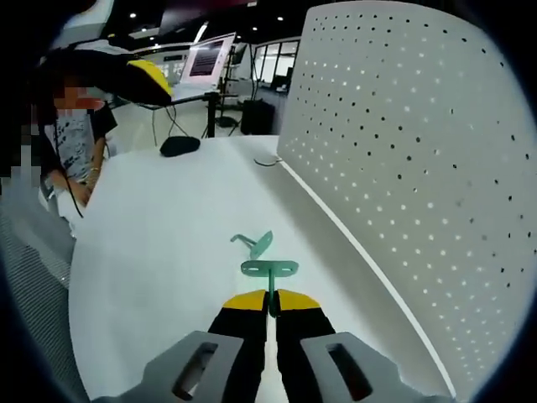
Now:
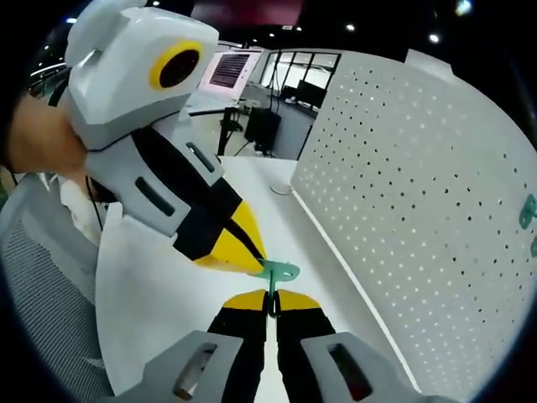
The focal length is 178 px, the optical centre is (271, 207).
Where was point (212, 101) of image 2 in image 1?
[194, 90]
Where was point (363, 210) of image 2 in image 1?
[360, 163]
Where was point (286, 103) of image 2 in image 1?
[278, 92]
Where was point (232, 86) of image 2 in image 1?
[210, 72]
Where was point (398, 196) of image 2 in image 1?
[395, 133]
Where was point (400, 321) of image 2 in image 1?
[425, 299]
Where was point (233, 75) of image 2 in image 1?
[211, 63]
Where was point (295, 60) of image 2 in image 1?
[282, 51]
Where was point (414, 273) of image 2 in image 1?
[436, 229]
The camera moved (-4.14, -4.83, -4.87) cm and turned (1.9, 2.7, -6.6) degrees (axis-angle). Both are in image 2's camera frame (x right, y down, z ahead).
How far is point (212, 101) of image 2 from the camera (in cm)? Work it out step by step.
Match in image 1: (194, 90)
Lens distortion: too large to triangulate
Estimated depth ≈ 56.2 cm
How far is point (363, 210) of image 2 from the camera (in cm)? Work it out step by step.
Match in image 1: (360, 163)
Lens distortion: too large to triangulate
Estimated depth ≈ 27.3 cm
